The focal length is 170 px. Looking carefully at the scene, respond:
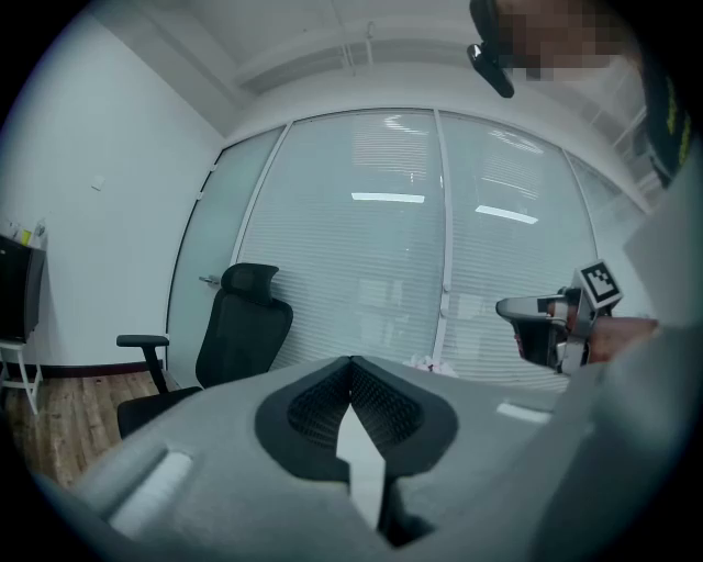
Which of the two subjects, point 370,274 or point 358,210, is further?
point 358,210

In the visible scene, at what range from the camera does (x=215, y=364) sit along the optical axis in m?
0.578

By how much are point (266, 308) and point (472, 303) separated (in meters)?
0.843

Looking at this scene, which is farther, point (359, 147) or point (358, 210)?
point (359, 147)

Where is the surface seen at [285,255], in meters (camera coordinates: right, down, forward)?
(-0.329, -0.120, 0.804)

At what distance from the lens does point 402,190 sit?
28.49 inches

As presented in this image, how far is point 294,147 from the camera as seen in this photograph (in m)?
0.935

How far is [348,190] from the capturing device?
78.4cm

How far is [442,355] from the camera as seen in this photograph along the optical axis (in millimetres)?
573

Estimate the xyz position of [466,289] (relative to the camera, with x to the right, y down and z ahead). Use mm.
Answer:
(472, 43, 595)

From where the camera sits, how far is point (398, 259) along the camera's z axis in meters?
0.683

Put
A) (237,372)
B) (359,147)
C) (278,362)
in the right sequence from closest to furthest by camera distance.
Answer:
(237,372) → (278,362) → (359,147)

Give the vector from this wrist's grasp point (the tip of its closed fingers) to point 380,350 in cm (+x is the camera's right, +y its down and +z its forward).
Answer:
(11.6, 24.0, 52.8)

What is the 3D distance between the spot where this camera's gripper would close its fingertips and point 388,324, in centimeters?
57.5

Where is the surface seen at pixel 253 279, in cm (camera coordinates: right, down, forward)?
(-41.6, 0.2, 65.5)

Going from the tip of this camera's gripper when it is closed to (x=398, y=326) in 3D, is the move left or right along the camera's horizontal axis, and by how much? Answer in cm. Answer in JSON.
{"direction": "right", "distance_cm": 18.5}

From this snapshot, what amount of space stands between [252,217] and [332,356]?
906 millimetres

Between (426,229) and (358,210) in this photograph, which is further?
(358,210)

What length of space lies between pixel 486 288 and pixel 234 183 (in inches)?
67.03

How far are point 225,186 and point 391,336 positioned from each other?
158.5cm

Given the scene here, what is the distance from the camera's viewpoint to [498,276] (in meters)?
0.569

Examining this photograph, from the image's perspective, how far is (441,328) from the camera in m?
0.578

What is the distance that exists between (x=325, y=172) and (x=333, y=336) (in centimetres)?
85.9

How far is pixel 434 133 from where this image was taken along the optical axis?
2.411ft

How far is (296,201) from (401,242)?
23.82 inches

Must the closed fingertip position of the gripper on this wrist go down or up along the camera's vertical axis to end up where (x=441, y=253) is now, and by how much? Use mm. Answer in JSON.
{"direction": "up", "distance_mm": 163}

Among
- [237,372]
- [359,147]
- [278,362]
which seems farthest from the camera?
[359,147]
